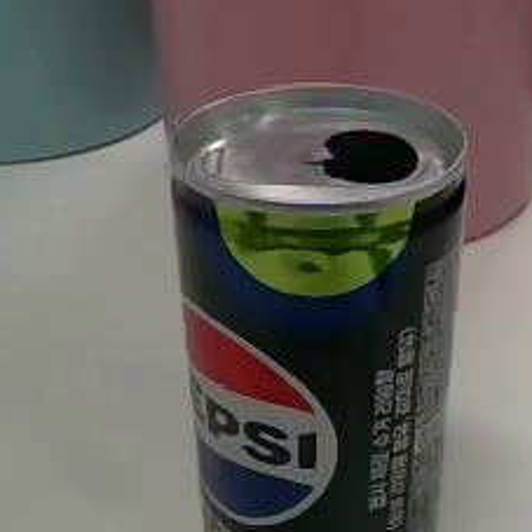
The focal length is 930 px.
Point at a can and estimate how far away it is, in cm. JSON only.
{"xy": [319, 270], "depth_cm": 14.5}
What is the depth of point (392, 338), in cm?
15.3
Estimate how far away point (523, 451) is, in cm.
23.8
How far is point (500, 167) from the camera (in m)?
0.323
